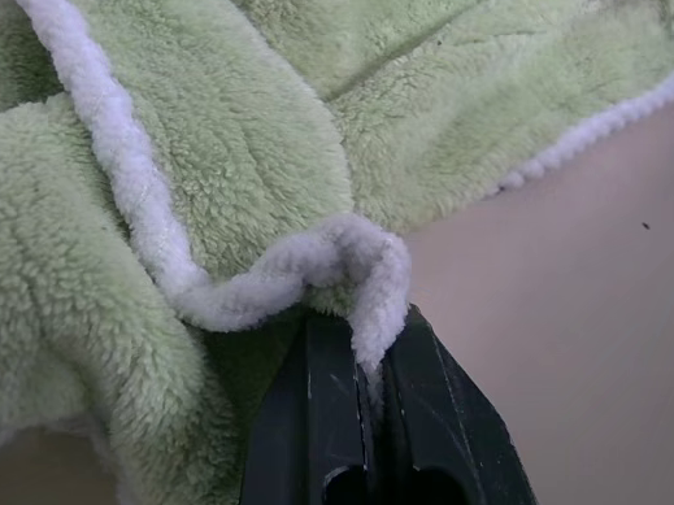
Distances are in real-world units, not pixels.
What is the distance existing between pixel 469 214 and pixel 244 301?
0.272 ft

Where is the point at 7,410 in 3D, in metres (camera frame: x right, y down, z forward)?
(-0.048, 0.023, 0.071)

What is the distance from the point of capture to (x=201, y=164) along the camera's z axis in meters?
0.088

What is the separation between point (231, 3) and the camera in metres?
0.107

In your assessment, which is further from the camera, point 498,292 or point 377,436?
point 498,292

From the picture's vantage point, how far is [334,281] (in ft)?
0.245

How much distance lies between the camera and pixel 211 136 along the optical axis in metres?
0.090

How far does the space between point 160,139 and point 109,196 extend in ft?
0.044

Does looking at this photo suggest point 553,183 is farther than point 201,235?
Yes

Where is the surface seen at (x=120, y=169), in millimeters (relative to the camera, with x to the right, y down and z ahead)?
(-35, -14, 82)

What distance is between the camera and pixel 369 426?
6.5 cm

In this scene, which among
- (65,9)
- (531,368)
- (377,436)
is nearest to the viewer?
(377,436)

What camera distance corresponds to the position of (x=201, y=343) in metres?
0.079

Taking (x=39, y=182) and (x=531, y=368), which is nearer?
(x=39, y=182)

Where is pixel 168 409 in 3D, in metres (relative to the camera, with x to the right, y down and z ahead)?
(-0.024, 0.022, 0.070)

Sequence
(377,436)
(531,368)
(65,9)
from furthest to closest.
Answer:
1. (531,368)
2. (65,9)
3. (377,436)

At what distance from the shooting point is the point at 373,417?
0.067 meters

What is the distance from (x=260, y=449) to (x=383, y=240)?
32 mm

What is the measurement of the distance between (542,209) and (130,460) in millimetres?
128

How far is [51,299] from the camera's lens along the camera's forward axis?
67mm

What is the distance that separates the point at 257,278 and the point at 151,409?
0.078 ft

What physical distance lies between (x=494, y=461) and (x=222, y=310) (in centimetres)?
4.2

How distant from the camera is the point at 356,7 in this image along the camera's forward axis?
126 millimetres
